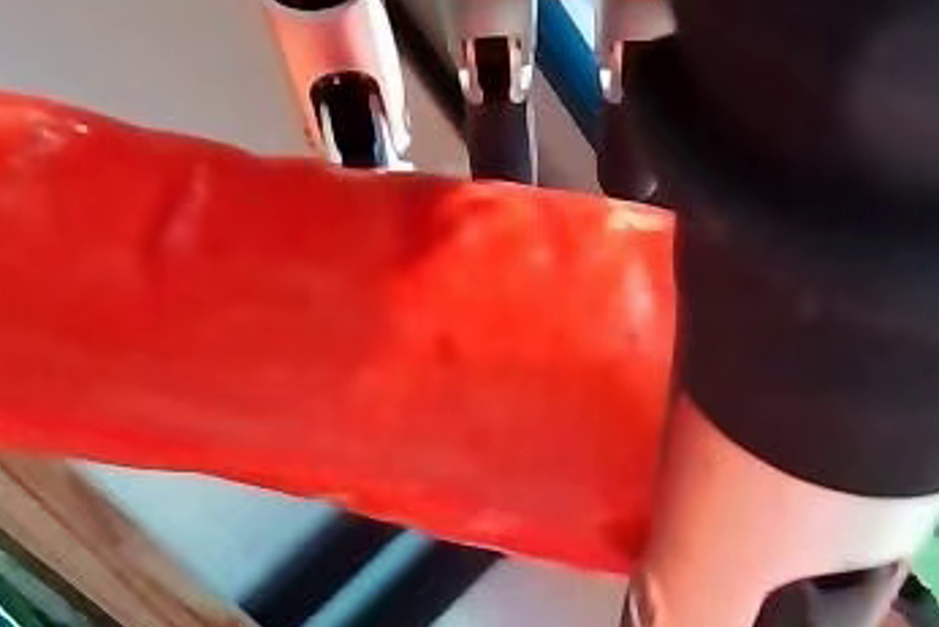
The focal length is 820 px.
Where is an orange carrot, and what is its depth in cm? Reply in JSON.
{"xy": [185, 308], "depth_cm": 11.5}
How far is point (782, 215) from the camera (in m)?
0.061
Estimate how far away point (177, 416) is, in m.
0.117
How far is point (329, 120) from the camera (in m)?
0.149
